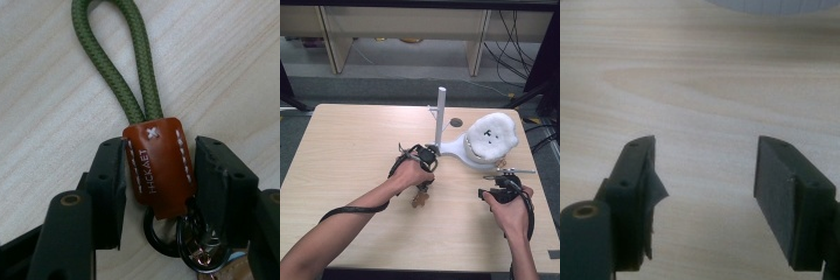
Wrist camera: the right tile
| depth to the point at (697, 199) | 14.7 centimetres |
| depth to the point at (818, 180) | 7.6 centimetres |
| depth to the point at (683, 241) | 14.2 centimetres |
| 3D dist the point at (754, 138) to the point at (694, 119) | 3.3 centimetres |
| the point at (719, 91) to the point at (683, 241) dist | 7.9 centimetres |
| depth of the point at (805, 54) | 16.2 centimetres |
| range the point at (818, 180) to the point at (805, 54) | 10.6 centimetres |
